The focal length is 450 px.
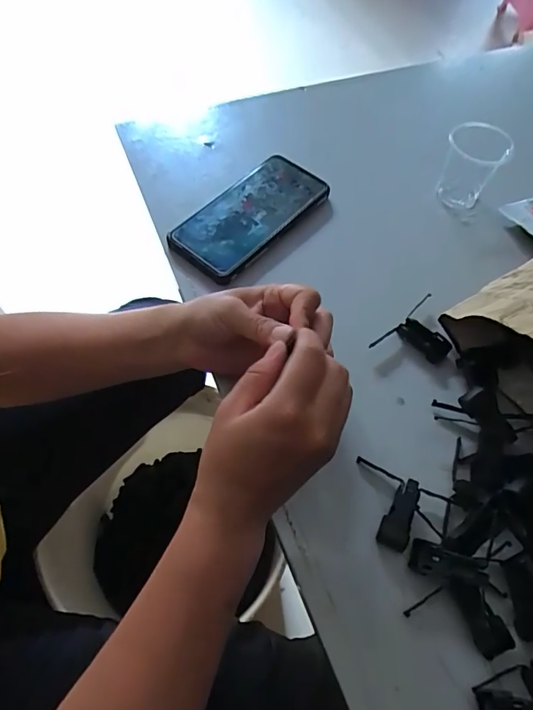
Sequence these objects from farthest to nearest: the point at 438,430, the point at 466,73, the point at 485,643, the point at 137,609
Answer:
the point at 466,73
the point at 438,430
the point at 485,643
the point at 137,609

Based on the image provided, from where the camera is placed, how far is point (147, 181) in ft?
1.655

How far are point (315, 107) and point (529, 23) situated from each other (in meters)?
1.775

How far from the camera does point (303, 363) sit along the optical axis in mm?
260

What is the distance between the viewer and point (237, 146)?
511 mm

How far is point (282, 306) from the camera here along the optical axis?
340mm

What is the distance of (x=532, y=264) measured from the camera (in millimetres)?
384

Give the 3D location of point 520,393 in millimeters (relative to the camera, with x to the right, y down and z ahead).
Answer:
(210, 32, 376)

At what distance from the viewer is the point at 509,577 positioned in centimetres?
30.7

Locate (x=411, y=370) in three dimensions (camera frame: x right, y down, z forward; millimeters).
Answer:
(125, 13, 392)

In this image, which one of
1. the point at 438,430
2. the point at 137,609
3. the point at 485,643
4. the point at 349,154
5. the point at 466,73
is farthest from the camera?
the point at 349,154

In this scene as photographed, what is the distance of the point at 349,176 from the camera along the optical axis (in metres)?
0.888

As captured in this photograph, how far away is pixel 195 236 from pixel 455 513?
0.330m

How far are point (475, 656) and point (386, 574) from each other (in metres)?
0.070

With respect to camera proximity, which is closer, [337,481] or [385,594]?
[385,594]

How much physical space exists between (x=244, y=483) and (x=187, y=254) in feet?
0.850

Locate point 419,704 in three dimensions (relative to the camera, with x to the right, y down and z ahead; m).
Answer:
(0.093, 0.213, 0.276)

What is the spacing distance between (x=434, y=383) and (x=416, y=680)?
213 mm

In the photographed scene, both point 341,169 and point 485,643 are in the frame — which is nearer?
point 485,643

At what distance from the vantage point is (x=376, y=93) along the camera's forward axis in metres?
0.656

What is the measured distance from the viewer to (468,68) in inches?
27.99

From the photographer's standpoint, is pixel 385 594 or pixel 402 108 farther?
pixel 402 108

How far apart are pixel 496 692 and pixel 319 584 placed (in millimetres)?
118
